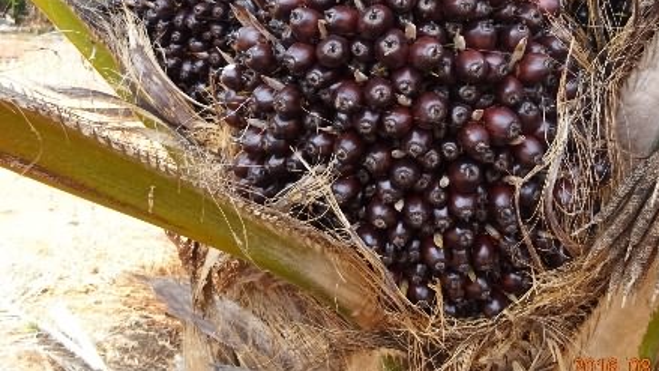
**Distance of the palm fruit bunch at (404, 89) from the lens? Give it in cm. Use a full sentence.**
The depth of the palm fruit bunch at (404, 89) is 93.9 centimeters.

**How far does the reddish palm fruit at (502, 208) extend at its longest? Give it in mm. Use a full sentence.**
The object referred to as the reddish palm fruit at (502, 208) is roughly 43 millimeters long.

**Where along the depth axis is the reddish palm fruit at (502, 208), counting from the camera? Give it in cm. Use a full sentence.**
The reddish palm fruit at (502, 208) is at a depth of 96.2 centimeters.

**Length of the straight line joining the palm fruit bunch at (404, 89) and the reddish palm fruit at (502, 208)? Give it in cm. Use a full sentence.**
As the crow flies, the palm fruit bunch at (404, 89) to the reddish palm fruit at (502, 208) is 12.9 centimeters.

